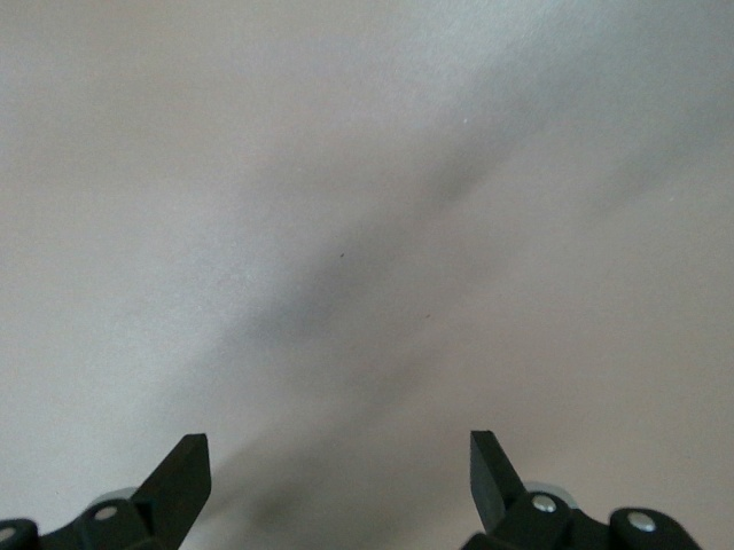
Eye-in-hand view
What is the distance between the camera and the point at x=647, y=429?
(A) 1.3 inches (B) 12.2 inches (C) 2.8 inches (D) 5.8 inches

B

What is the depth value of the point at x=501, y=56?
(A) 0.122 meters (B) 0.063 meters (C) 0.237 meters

C

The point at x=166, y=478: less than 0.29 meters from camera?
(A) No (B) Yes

B

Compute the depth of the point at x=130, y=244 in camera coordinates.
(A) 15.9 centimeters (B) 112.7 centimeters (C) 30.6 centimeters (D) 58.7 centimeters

C

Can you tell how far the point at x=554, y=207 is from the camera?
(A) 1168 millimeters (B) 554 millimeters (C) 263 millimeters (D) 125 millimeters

C

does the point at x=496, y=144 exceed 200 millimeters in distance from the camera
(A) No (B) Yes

B

